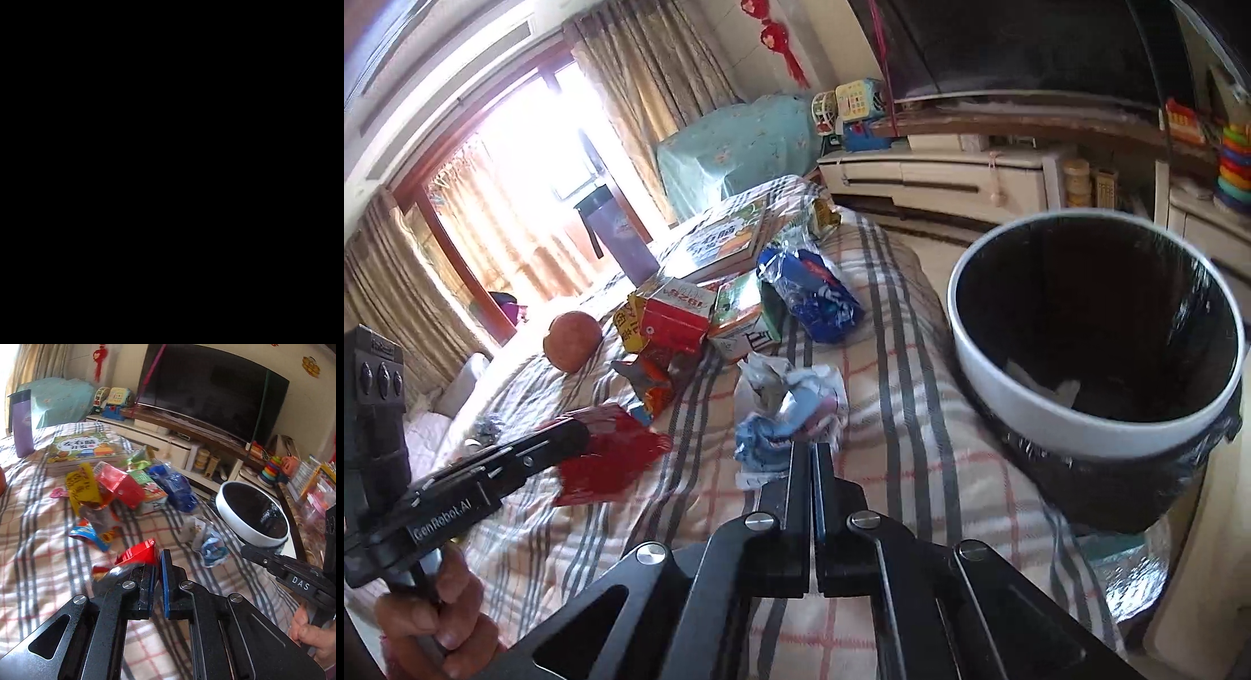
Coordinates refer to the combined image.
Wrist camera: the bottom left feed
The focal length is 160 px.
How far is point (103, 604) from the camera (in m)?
0.062
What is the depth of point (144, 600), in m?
0.069
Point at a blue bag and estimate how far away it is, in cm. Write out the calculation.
Location: (177, 488)
Endpoints: (157, 464), (192, 510)
Size in pixels = sqrt((192 - 157)^2 + (510 - 464)^2) = 58 px
Physical size: about 10.1 cm
Depth = focal length * physical size / size in pixels = 160 * 10.1 / 58 = 27.9 cm
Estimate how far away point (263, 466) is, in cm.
93.0
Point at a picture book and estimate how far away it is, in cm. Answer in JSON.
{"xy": [84, 447], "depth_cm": 33.6}
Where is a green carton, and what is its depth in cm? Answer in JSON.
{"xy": [150, 488], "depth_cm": 25.5}
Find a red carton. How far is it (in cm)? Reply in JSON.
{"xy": [120, 486], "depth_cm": 18.9}
